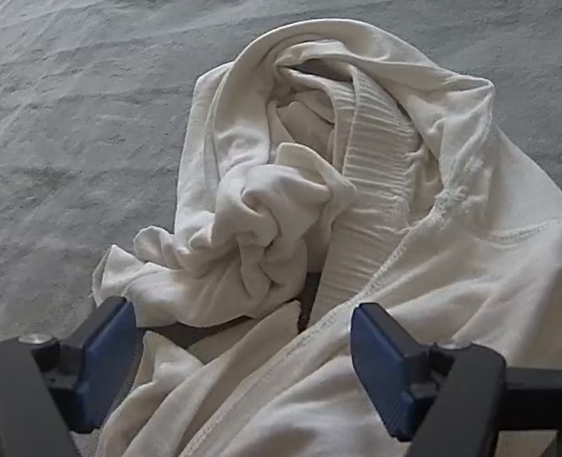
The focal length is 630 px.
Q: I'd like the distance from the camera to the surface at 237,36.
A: 37.0cm
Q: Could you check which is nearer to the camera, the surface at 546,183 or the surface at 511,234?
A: The surface at 511,234
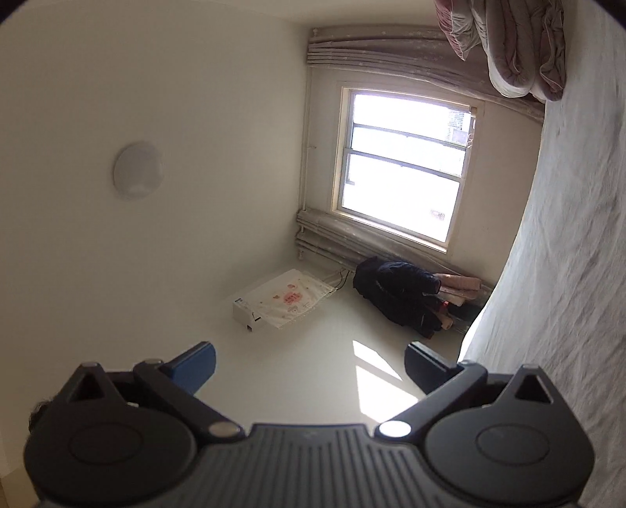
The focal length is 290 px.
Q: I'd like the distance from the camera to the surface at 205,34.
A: 150.7cm
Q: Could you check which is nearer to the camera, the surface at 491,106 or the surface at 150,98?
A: The surface at 150,98
